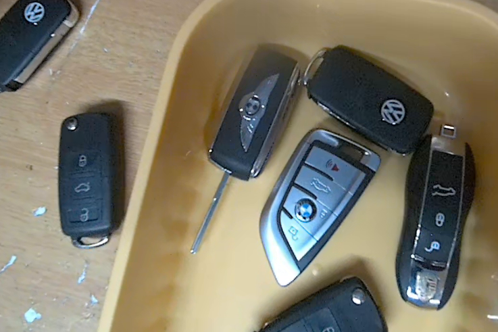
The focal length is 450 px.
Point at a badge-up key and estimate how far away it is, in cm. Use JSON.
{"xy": [254, 117], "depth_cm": 24.2}
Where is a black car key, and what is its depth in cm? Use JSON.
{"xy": [331, 328], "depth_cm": 21.7}
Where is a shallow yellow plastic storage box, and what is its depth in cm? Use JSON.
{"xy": [186, 306], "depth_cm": 24.3}
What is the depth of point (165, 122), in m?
0.20
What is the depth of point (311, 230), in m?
0.23
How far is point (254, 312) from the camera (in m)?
0.24
